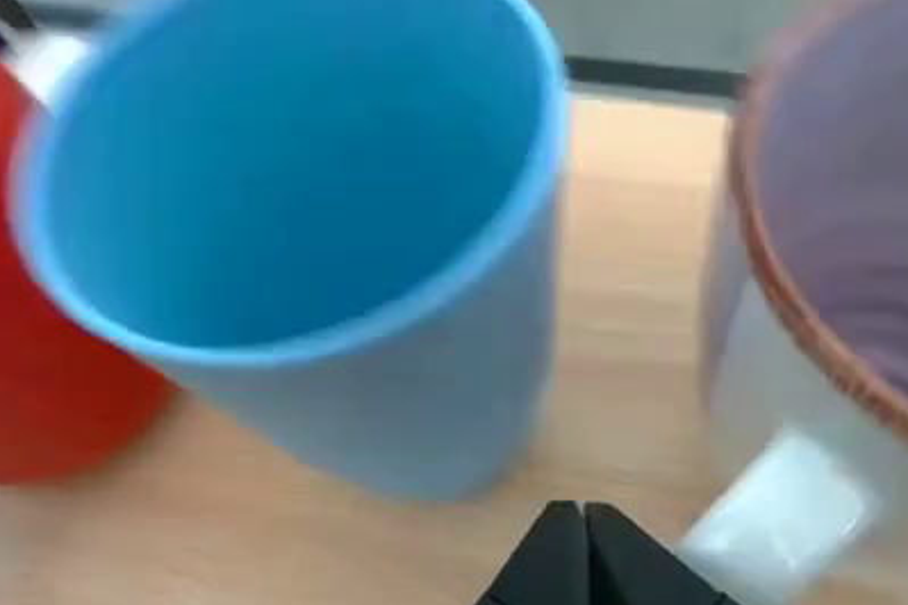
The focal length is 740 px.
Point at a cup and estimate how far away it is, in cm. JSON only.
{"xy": [287, 169], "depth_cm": 14.8}
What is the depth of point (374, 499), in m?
0.195
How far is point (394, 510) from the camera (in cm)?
19.3
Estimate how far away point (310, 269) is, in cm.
16.7
